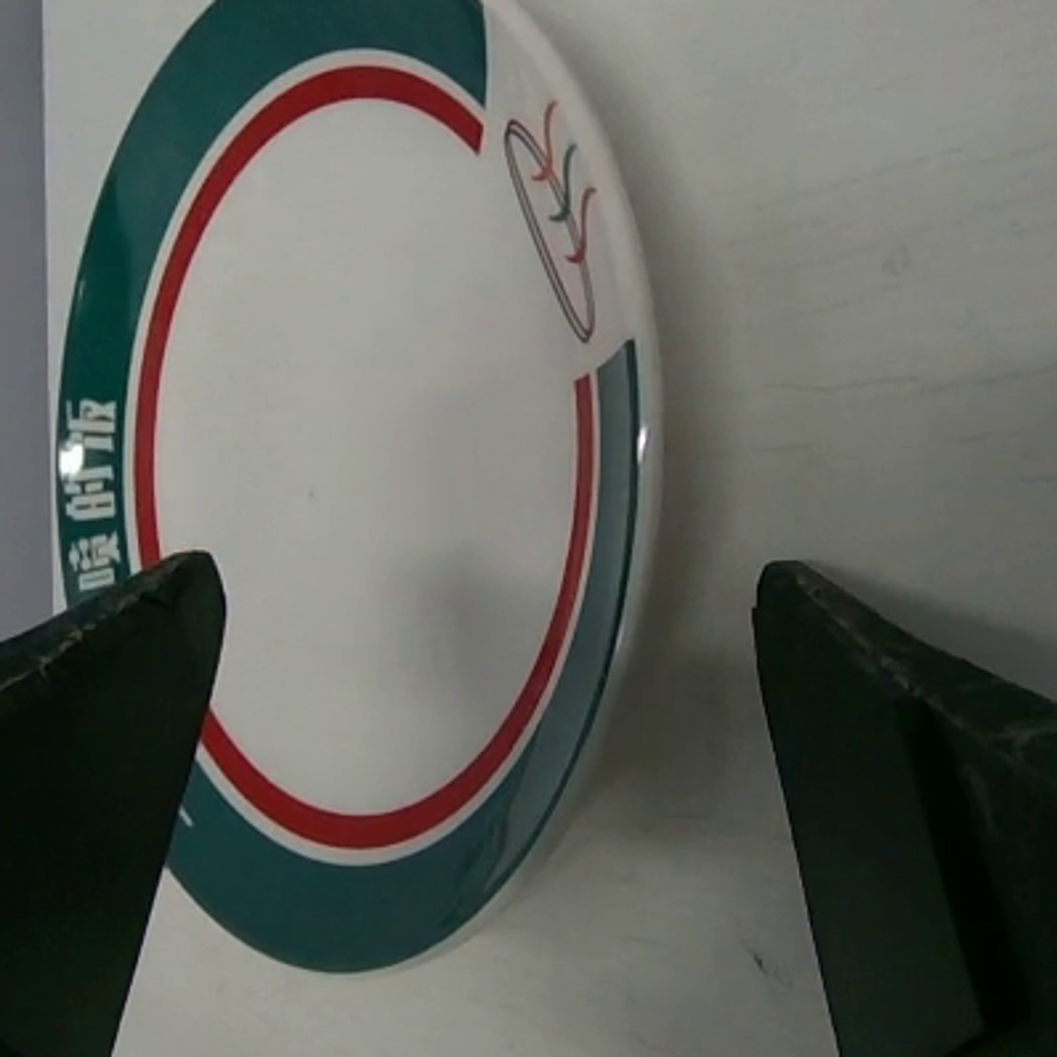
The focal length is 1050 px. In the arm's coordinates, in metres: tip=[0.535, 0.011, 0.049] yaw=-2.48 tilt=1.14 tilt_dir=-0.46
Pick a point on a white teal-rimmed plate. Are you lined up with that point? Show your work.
White teal-rimmed plate: pixel (362, 373)
Spot straight below the gripper: (575, 578)
Error right in the picture ≈ -0.069 m
Error up in the picture ≈ 0.041 m
Picture right, in the arm's axes = (cos(yaw), sin(yaw)) = (cos(-2.48), sin(-2.48)) = (-0.789, -0.614)
Picture up, in the arm's axes = (-sin(yaw), cos(yaw)) = (0.614, -0.789)
Move = error right × picture right + error up × picture up = -0.069 × (-0.789, -0.614) + 0.041 × (0.614, -0.789) = (0.080, 0.010) m
New position = tip + move = (0.535, 0.011) + (0.080, 0.010) = (0.615, 0.021) m
Distance to move = √(0.080² + 0.010²) = 0.081 m
Lined up (within 0.02 m)? 0.081 ≥ 0.02, so no
